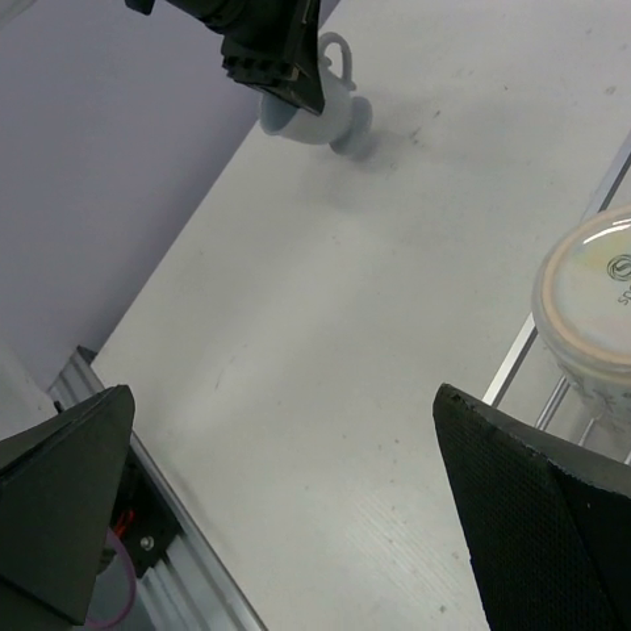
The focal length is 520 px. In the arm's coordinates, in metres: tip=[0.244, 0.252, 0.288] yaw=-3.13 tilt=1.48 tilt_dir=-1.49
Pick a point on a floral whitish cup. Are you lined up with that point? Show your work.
Floral whitish cup: pixel (614, 288)
Where the gripper would land if it went straight down: (540, 537)
Offset right in the image ≈ 0.090 m
Offset up in the image ≈ 0.062 m
Image right, in the arm's axes = (cos(yaw), sin(yaw)) = (cos(-3.13), sin(-3.13)) = (-1.000, -0.012)
Image up, in the arm's axes = (-sin(yaw), cos(yaw)) = (0.012, -1.000)
Move = offset right × image right + offset up × image up = 0.090 × (-1.000, -0.012) + 0.062 × (0.012, -1.000) = (-0.089, -0.063) m
Goal = tip + move = (0.244, 0.252) + (-0.089, -0.063) = (0.155, 0.189) m
Length of the move = √((-0.089)² + (-0.063)²) = 0.109 m
Lined up (within 0.02 m)? 0.109 ≥ 0.02, so no
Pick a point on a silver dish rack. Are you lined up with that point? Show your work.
Silver dish rack: pixel (527, 341)
Where the gripper would land if it went straight down: (540, 537)
Offset right in the image ≈ 0.042 m, ignoring height (the point only appears left of the landing spot because of the viewpoint)
Offset up in the image ≈ 0.086 m
Image right, in the arm's axes = (cos(yaw), sin(yaw)) = (cos(-3.13), sin(-3.13)) = (-1.000, -0.012)
Image up, in the arm's axes = (-sin(yaw), cos(yaw)) = (0.012, -1.000)
Move = offset right × image right + offset up × image up = 0.042 × (-1.000, -0.012) + 0.086 × (0.012, -1.000) = (-0.041, -0.087) m
Goal = tip + move = (0.244, 0.252) + (-0.041, -0.087) = (0.203, 0.165) m
Length of the move = √((-0.041)² + (-0.087)²) = 0.096 m
Lined up (within 0.02 m)? 0.096 ≥ 0.02, so no
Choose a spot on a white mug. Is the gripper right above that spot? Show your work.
White mug: pixel (343, 125)
Where the gripper would land if it went straight down: (540, 537)
Offset right in the image ≈ -0.067 m
Offset up in the image ≈ 0.388 m
Image right, in the arm's axes = (cos(yaw), sin(yaw)) = (cos(-3.13), sin(-3.13)) = (-1.000, -0.012)
Image up, in the arm's axes = (-sin(yaw), cos(yaw)) = (0.012, -1.000)
Move = offset right × image right + offset up × image up = -0.067 × (-1.000, -0.012) + 0.388 × (0.012, -1.000) = (0.072, -0.387) m
Goal = tip + move = (0.244, 0.252) + (0.072, -0.387) = (0.316, -0.135) m
Length of the move = √(0.072² + (-0.387)²) = 0.394 m
Lined up (within 0.02 m)? 0.394 ≥ 0.02, so no
